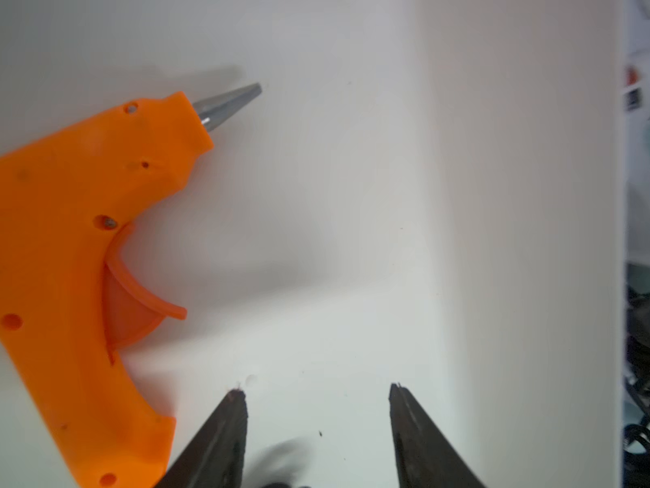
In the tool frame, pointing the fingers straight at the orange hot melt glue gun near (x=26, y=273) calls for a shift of 84 millimeters left and 45 millimeters up.
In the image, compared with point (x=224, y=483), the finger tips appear higher.
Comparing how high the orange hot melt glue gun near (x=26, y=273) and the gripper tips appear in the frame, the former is higher.
